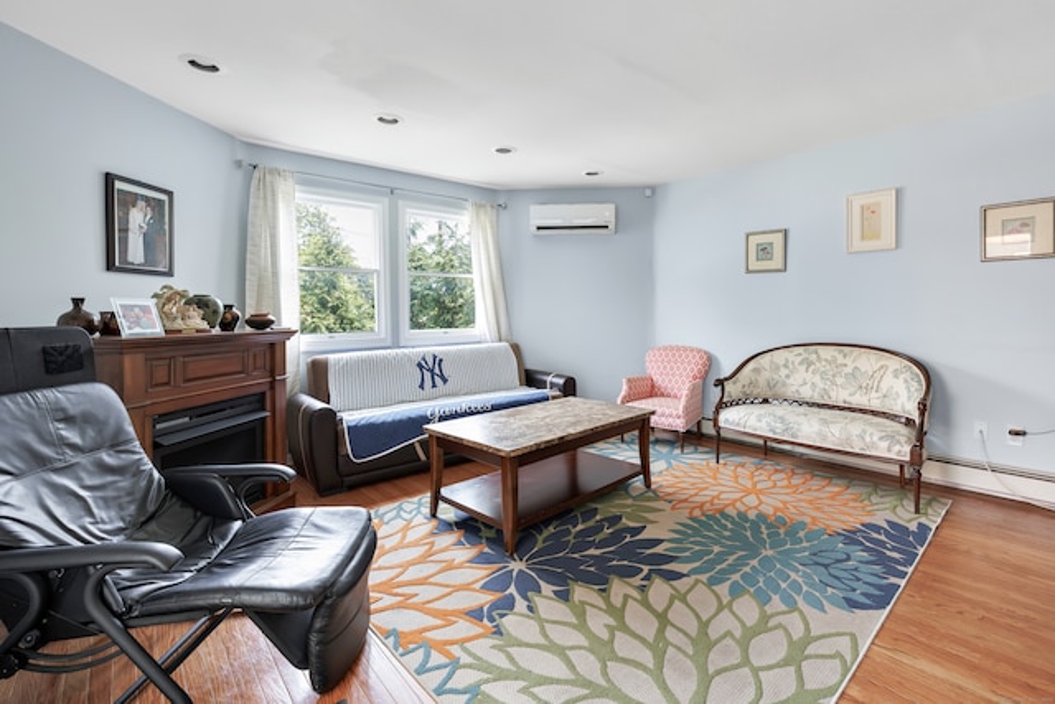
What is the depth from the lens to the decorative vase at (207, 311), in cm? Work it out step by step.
Edge pixels: (187, 297), (217, 326)
True size across the view ≈ 23.2 cm
Apparent size = √((217 - 187)² + (326 - 297)²) = 42 px
Focal length ≈ 510 px
Depth = focal length × true size / apparent size = 510 × 23.2 / 42 = 281.7 cm
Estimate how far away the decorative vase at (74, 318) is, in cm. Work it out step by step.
Edge pixels: (57, 318), (98, 329)
True size across the view ≈ 18.9 cm
Apparent size = √((98 - 57)² + (329 - 318)²) = 42 px
Depth = focal length × true size / apparent size = 510 × 18.9 / 42 = 229.5 cm
